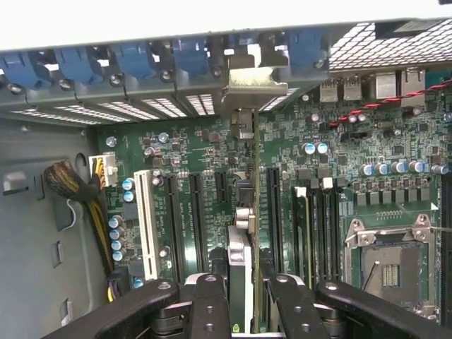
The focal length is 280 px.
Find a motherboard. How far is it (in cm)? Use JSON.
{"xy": [350, 201], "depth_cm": 22.8}
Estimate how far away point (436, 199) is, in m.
0.23
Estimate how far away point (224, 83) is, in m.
0.11
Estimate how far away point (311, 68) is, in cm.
11.1
